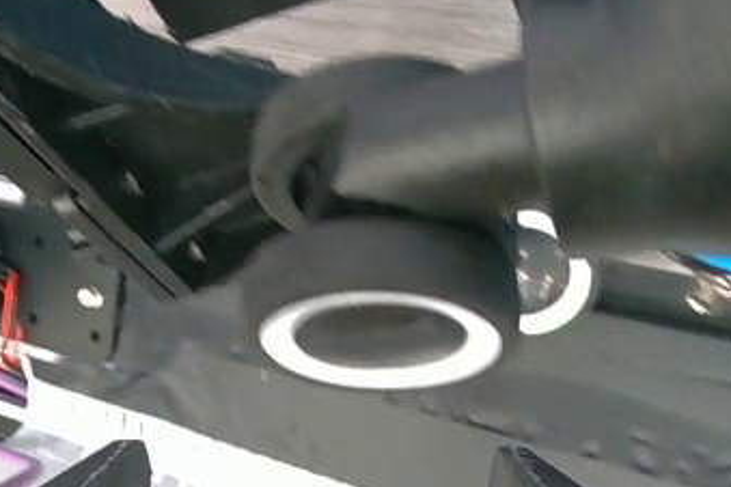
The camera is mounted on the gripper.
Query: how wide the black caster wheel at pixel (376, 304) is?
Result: 4.5 cm
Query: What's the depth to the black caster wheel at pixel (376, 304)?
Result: 13.4 cm
